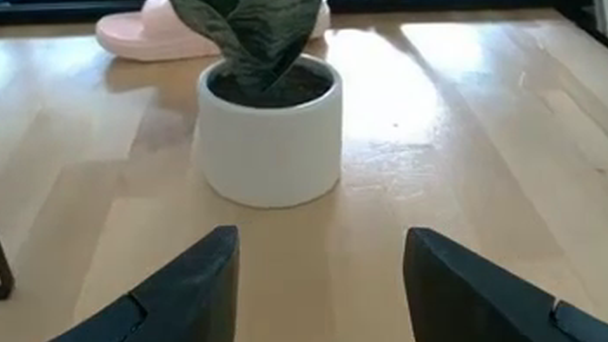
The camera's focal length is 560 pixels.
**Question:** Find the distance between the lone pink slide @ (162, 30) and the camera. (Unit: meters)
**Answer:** 0.559

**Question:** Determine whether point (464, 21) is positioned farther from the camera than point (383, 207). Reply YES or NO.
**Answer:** YES

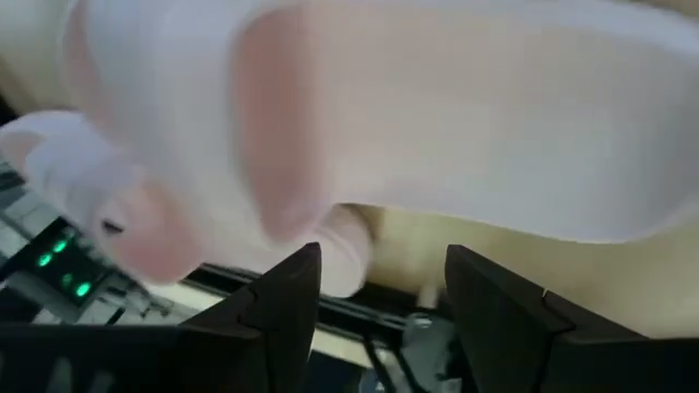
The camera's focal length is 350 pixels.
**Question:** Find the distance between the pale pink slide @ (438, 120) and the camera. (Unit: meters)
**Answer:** 0.147

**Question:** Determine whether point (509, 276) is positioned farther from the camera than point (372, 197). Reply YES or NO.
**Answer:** NO

